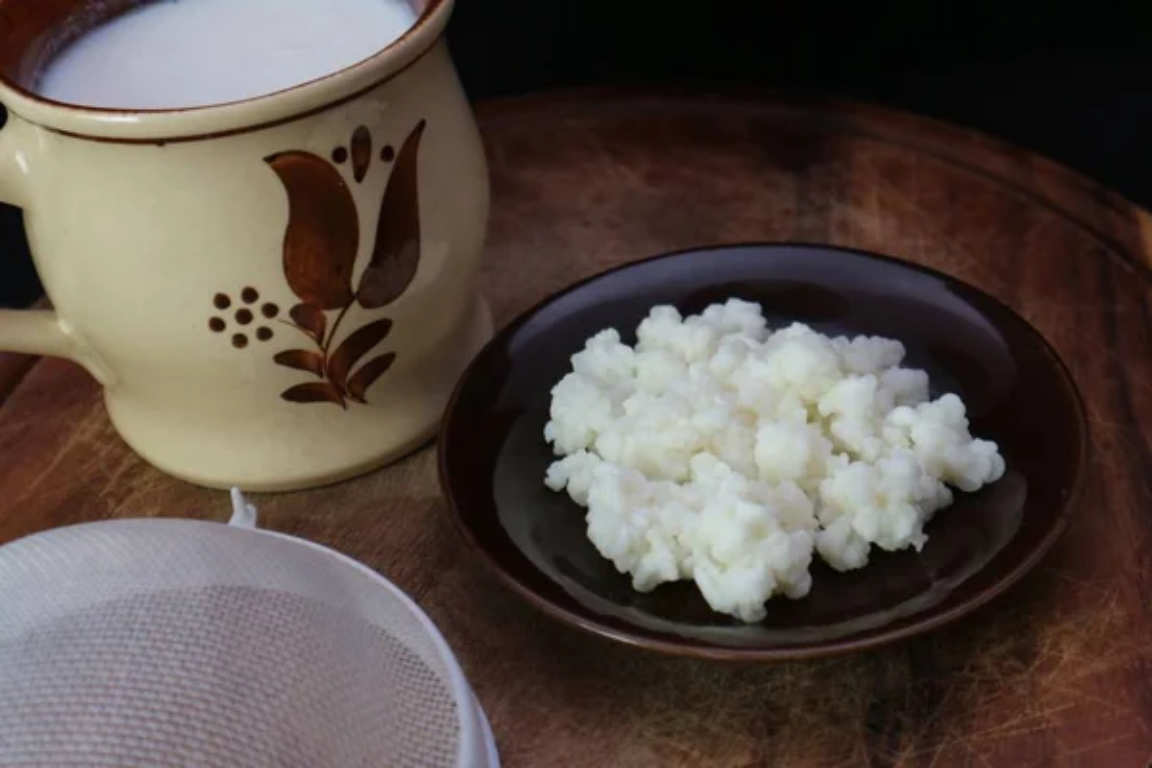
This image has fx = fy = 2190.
the plate rim near [799, 649] to the spot at [999, 239] straight line (inches): 7.8
which farther the plate rim near [799, 649] vs the spot at [999, 239]: spot at [999, 239]
lens-to-spot at [421, 131] distance (inches): 20.4
estimated 3D distance, the spot at [360, 646] to the spot at [421, 131] (inches): 5.1
depth reading for the spot at [360, 646] (inches): 18.0
